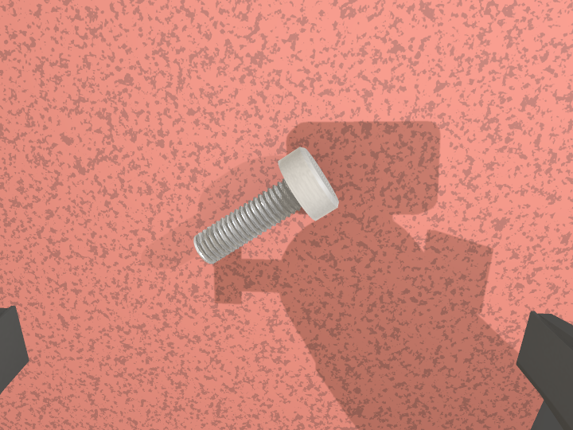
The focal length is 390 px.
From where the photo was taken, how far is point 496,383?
251 mm

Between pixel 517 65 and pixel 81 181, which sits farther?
pixel 81 181

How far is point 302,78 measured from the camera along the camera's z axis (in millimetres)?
212

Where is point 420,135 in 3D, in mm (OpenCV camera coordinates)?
(74, -44, 215)

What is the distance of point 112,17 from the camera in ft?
0.70

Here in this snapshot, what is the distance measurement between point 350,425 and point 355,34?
9.79 inches

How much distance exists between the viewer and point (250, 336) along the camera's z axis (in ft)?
0.84

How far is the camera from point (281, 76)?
0.21 metres

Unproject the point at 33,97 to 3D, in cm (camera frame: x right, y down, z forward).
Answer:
(-14.8, -6.9, 22.7)

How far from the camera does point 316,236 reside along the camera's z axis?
0.23 meters

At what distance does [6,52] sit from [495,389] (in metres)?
0.36

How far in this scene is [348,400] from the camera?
0.26 metres

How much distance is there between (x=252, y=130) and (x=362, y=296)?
0.12 m

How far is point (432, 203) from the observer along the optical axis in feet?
0.74

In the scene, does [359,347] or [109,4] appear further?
[359,347]

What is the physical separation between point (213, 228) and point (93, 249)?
92mm

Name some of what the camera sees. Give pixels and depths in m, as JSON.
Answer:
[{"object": "bolt", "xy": [270, 207], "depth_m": 0.203}]
